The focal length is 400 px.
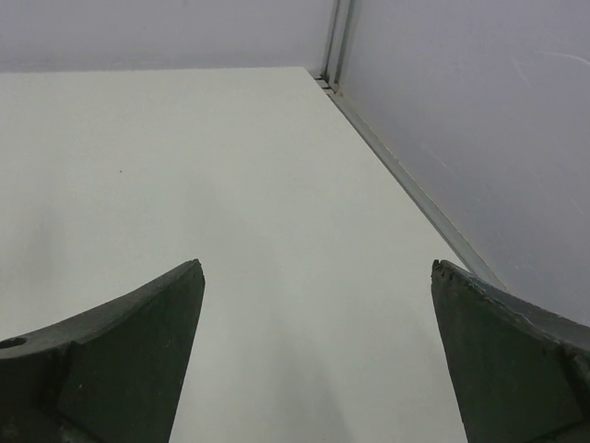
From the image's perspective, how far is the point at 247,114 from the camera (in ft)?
1.56

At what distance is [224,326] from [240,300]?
23 mm

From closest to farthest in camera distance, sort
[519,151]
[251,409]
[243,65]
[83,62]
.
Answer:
[251,409]
[519,151]
[83,62]
[243,65]

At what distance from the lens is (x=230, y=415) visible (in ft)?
0.77

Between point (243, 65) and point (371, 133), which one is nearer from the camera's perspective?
point (371, 133)

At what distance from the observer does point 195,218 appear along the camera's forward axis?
34.5 cm

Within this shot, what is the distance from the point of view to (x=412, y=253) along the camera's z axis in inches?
13.57

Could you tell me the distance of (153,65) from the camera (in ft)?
1.76

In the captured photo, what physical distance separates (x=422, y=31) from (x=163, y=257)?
35.7 centimetres

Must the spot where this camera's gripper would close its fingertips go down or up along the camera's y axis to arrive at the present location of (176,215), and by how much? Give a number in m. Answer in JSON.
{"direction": "up", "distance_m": 0.022}

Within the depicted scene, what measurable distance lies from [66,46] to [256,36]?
23.4 centimetres

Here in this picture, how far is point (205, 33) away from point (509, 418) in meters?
0.56

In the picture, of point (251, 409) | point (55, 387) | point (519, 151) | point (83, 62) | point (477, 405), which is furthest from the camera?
point (83, 62)

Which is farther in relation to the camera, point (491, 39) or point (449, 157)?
point (449, 157)

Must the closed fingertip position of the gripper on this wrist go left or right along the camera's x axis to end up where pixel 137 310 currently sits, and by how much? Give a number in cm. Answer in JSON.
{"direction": "left", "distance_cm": 4.6}

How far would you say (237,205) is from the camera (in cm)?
36.3

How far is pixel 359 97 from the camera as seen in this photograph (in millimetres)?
571

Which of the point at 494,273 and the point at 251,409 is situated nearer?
the point at 251,409

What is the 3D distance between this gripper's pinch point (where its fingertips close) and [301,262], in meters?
0.17

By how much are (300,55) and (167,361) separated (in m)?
0.56

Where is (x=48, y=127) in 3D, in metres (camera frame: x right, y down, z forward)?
(-0.245, -0.093, 0.412)

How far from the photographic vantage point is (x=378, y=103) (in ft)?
1.75

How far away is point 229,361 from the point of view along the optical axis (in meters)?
0.26

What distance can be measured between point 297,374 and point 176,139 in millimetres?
278

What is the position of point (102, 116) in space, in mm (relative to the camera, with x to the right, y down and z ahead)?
(-204, -112, 437)

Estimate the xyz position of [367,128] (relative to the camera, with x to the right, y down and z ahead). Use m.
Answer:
(0.098, -0.124, 0.528)

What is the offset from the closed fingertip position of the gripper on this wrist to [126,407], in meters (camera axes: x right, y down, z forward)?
(-0.046, 0.025, -0.057)
